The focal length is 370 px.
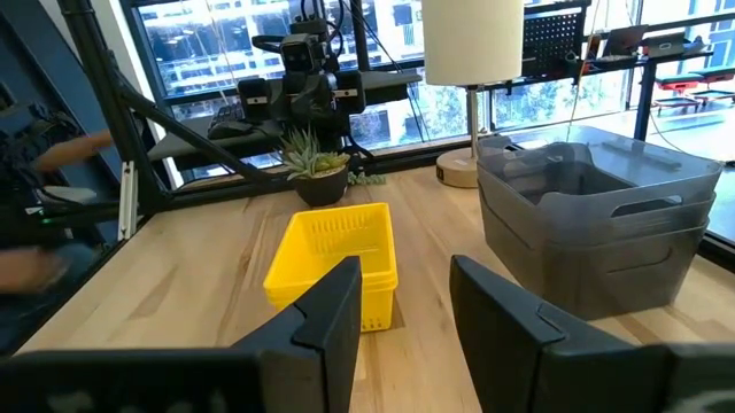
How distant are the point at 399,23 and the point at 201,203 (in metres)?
2.830

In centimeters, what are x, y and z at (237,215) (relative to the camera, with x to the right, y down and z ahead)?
(-23.9, 1.2, 66.1)

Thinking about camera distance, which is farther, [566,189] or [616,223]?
[566,189]

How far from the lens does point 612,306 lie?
1.066 ft

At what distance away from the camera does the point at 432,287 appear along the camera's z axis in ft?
1.320

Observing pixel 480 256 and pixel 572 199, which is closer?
pixel 572 199

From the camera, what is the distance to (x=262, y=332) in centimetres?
6.2

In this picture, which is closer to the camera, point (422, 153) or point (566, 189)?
point (566, 189)

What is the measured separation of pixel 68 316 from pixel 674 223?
623 millimetres

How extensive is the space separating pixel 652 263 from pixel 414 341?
211 mm

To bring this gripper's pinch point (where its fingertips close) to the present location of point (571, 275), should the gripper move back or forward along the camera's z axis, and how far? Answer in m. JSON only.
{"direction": "forward", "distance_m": 0.200}

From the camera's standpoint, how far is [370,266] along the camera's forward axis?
439 millimetres

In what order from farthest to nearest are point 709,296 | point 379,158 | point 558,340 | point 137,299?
1. point 379,158
2. point 137,299
3. point 709,296
4. point 558,340

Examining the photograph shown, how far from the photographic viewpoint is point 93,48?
1.960 feet

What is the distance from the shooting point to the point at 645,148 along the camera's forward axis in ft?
1.211

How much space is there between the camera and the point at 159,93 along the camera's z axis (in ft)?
9.909

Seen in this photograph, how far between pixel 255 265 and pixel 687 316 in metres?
0.460

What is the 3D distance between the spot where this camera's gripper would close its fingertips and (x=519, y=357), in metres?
0.046

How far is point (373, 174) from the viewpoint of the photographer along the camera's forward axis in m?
0.776

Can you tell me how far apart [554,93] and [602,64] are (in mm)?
658

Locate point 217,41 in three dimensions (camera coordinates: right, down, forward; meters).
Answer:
(-1.233, -1.335, 2.961)

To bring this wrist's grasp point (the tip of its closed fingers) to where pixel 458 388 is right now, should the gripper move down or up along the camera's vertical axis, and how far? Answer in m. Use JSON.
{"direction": "down", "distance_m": 0.119}

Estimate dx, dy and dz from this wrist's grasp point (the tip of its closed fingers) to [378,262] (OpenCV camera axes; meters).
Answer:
(-0.002, 0.046, 0.337)

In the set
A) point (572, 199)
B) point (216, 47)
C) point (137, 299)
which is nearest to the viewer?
point (572, 199)

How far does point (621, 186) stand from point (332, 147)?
1.520 feet

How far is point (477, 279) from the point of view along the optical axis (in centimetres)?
8.8

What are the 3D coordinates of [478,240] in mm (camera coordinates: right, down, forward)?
(138, 42, 482)
